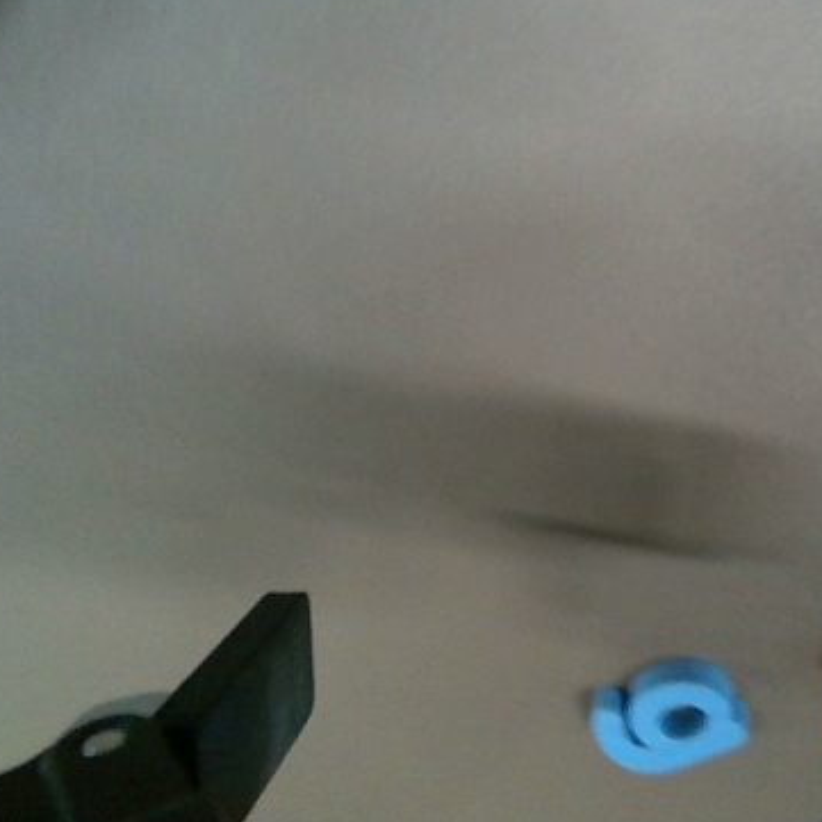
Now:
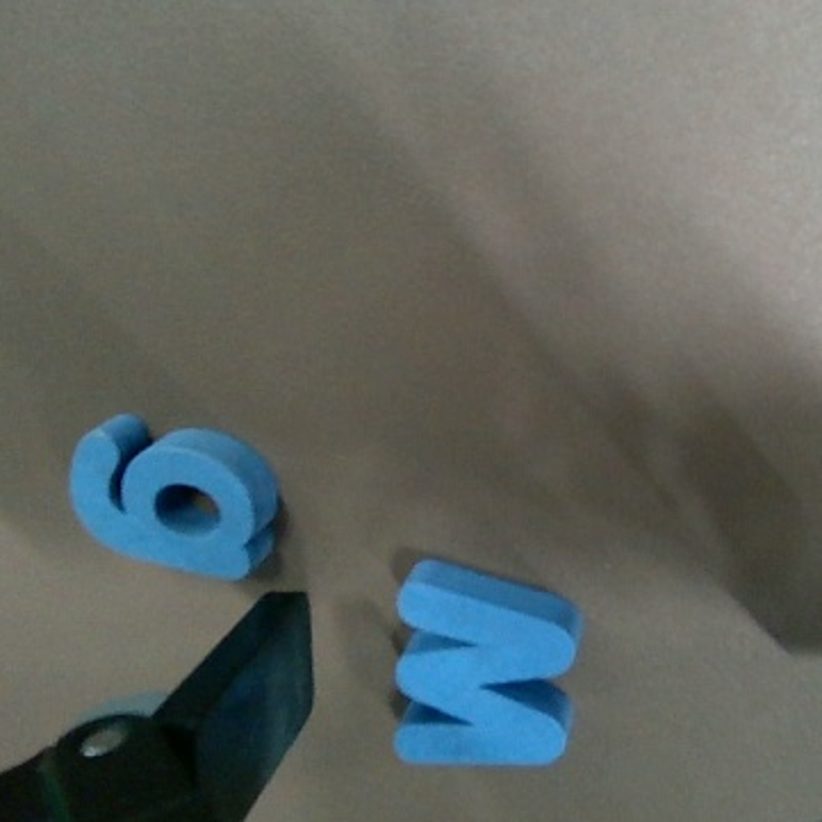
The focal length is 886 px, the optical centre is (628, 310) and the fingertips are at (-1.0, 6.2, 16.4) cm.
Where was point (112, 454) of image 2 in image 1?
[617, 718]
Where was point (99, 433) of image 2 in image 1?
[600, 709]
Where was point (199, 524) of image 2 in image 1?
[699, 726]
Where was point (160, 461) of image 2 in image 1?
[650, 703]
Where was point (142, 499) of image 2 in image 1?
[653, 733]
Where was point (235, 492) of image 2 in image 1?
[708, 695]
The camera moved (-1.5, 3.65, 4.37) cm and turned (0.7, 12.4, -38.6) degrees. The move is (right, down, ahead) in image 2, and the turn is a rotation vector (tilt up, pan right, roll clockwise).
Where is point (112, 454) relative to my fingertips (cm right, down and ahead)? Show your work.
Match in image 1: (617, 718)
Lens distortion: small
Corrected for the turn = (617, 718) rotated by (-0.7, -12.4, 38.6) degrees = (159, 588)
Parallax in y = 588 - 454 = 134 px
Pixels from centre = 588 - 310 = 278 px
Depth = (focal length * move down - pixels from centre * move ahead) / parallax = (886 * 3.65 - 278 * 4.37) / 134 = (3233.9 - 1214.86) / 134 = 2019.04 / 134 = 15.1 cm
Right of the camera = (x - centre x) * depth / focal length = (112 - 628) * 15.1 / 886 = -8.8 cm
Down from the camera = (y - centre y) * depth / focal length = (454 - 310) * 15.1 / 886 = 2.5 cm
Offset = (right, down, depth) - fingertips = (-8.8, 2.5, 15.1) - (-1.0, 6.2, 16.4) = (-7.8, -3.7, -1.3) cm
Would the fingertips close on that exact spot? no
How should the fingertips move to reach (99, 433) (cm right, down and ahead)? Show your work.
Match in image 1: (600, 709)
Lens distortion: small
Corrected for the turn = (600, 709) rotated by (-0.7, -12.4, 38.6) degrees = (149, 570)
Parallax in y = 570 - 433 = 137 px
Pixels from centre = 570 - 310 = 260 px
Depth = (focal length * move down - pixels from centre * move ahead) / parallax = (886 * 3.65 - 260 * 4.37) / 137 = (3233.9 - 1136.2) / 137 = 2097.7 / 137 = 15.3 cm
Right of the camera: about -9.3 cm
Down from the camera: about 2.2 cm
Offset = (right, down, depth) - fingertips = (-9.3, 2.2, 15.3) - (-1.0, 6.2, 16.4) = (-8.3, -4.0, -1.1) cm
Would the fingertips close on that exact spot? no
